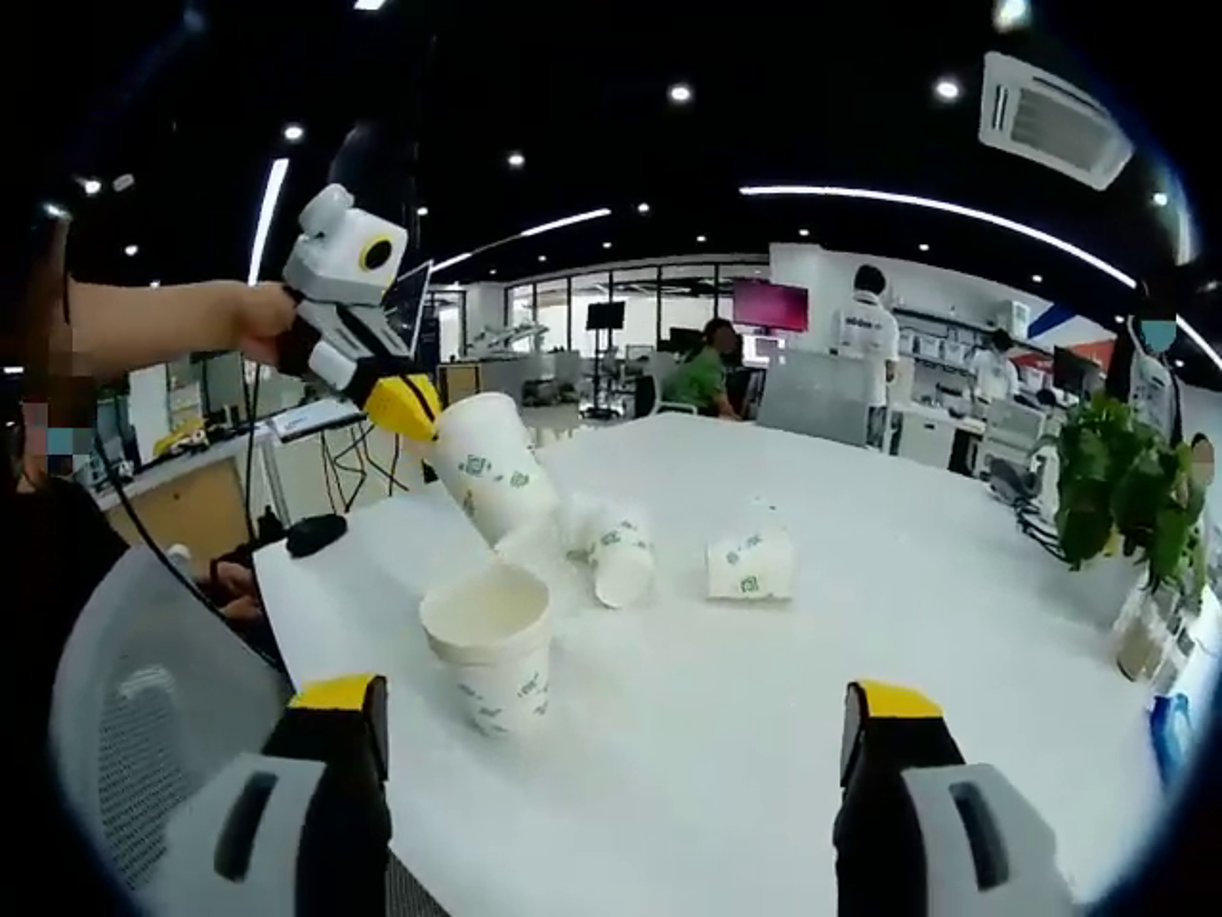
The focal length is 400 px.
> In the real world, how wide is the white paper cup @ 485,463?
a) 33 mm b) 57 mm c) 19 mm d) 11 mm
b) 57 mm
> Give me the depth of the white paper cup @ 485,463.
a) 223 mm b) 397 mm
a) 223 mm
